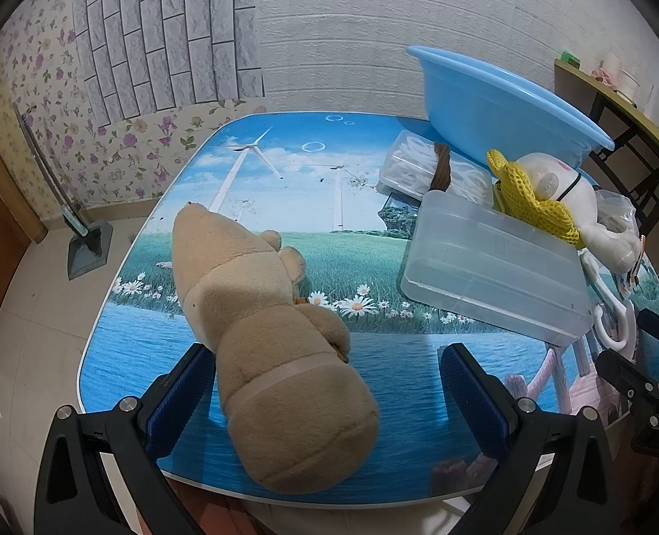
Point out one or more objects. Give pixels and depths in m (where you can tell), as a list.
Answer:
- blue plastic basin [496,102]: 0.152 m
- clear plastic box [496,265]
- picture-printed table [390,370]: 0.108 m
- tan plush bear [263,326]: 0.075 m
- dustpan [88,247]

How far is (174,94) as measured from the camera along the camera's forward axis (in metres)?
0.582

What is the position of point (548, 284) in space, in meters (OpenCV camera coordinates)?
(0.107, 0.008, 0.099)

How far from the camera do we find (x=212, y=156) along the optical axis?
22.4 cm

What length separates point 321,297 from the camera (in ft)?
0.430

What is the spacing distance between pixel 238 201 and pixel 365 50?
2.086ft

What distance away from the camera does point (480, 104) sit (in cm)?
16.5

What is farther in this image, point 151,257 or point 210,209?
point 210,209

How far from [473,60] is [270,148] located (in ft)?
1.050

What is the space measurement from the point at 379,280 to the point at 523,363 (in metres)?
0.091

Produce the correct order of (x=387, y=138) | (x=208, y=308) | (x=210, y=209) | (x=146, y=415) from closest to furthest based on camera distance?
(x=146, y=415) → (x=208, y=308) → (x=210, y=209) → (x=387, y=138)

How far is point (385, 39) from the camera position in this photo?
49.2 cm

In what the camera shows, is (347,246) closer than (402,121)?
Yes

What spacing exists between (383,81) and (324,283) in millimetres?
702

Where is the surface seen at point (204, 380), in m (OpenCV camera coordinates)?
(-0.050, 0.045, 0.093)

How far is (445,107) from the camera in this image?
0.203 meters

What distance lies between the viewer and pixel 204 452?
83mm

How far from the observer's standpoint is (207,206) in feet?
0.580
